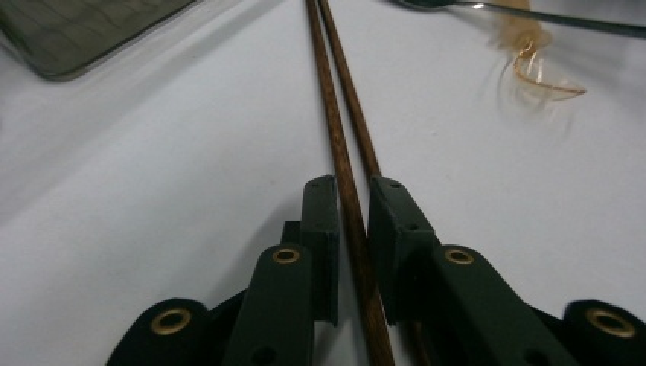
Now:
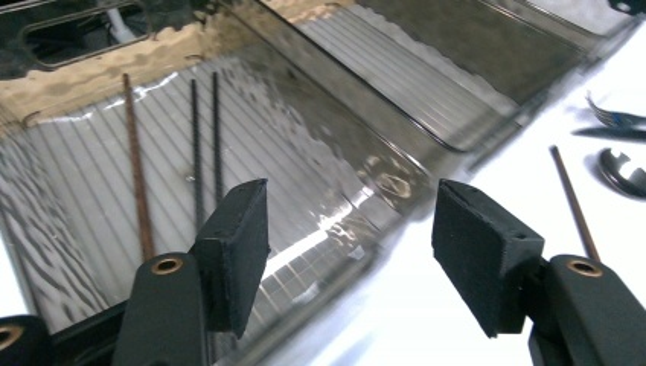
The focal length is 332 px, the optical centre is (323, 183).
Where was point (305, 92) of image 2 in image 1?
out of view
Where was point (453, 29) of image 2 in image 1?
out of view
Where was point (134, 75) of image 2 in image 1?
out of view
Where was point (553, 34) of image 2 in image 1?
out of view
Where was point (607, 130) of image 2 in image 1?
out of view
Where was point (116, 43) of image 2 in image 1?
out of view
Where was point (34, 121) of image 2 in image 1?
out of view
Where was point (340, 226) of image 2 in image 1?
out of view
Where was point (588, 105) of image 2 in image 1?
out of view
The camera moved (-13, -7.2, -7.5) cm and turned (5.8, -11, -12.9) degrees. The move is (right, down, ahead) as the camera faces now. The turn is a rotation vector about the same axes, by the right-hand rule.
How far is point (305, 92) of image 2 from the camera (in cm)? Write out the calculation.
Same point in image 1: out of view, so can't triangulate
Depth by eye ≈ 20.5 cm
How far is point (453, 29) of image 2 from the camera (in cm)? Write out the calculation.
Same point in image 1: out of view, so can't triangulate
Depth by eye ≈ 30.9 cm
